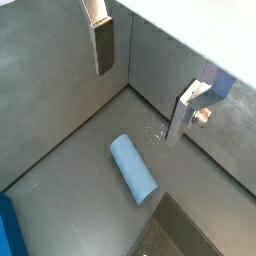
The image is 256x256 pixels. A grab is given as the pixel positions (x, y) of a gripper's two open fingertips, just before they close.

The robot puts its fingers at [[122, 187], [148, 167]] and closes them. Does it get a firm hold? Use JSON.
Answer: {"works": true}

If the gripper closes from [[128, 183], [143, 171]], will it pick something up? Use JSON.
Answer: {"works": false, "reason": "too_narrow"}

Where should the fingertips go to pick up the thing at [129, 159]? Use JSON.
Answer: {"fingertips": [[117, 181], [145, 159]]}

